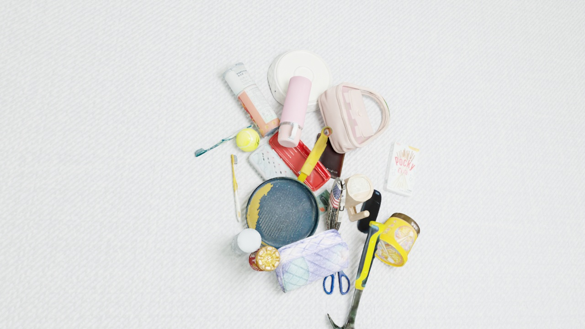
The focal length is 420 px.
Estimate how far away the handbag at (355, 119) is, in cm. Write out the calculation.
Endpoints: (342, 83), (365, 145)
Real size ≈ 19.9 cm
Size in the image = √((365 - 342)² + (145 - 83)²) = 66 px
Distance = focal length × real size / size in the image = 420 × 19.9 / 66 = 126.6 cm
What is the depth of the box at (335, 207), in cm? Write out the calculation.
Endpoints: (339, 177), (333, 229)
Real size ≈ 14.2 cm
Size in the image = √((339 - 333)² + (229 - 177)²) = 52 px
Distance = focal length × real size / size in the image = 420 × 14.2 / 52 = 114.7 cm
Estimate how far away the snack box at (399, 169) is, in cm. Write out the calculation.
Endpoints: (405, 145), (397, 194)
Real size ≈ 15.0 cm
Size in the image = √((405 - 397)² + (194 - 145)²) = 50 px
Distance = focal length × real size / size in the image = 420 × 15.0 / 50 = 126.0 cm
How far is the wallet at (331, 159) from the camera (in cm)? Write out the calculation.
Endpoints: (328, 139), (335, 178)
Real size ≈ 11.7 cm
Size in the image = √((335 - 328)² + (178 - 139)²) = 40 px
Distance = focal length × real size / size in the image = 420 × 11.7 / 40 = 122.8 cm
